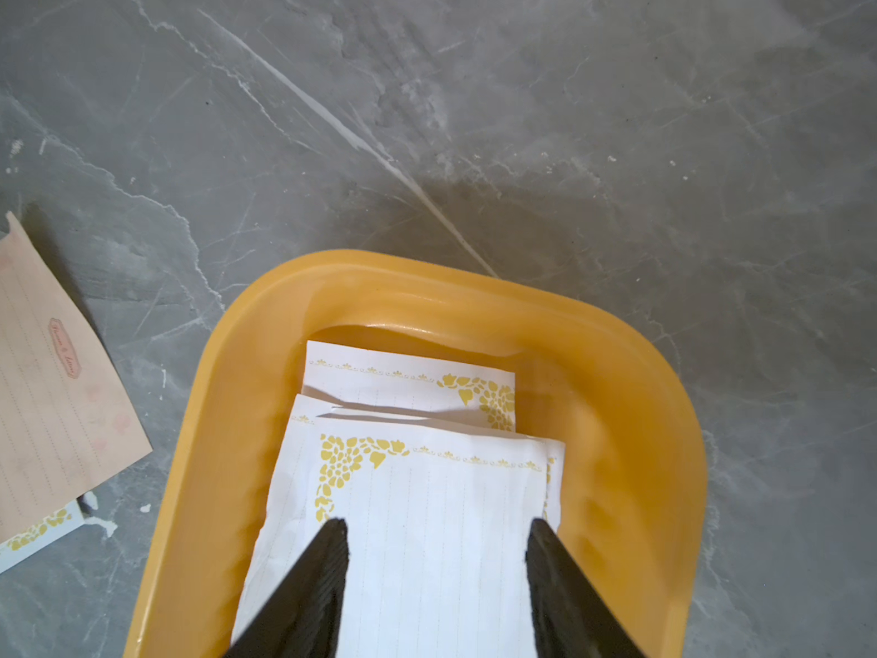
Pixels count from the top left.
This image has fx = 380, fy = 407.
Prompt: left/right distance from the fingertips to the stationery paper at (x=10, y=420)
[A] 0.227 metres to the right
[B] 0.227 metres to the left
Response: B

Prompt: Ignoring left-right and up-down, how far ahead of the fingers along the tool axis is the stationery paper at (x=10, y=420)?
[A] 0.095 metres
[B] 0.176 metres
Response: A

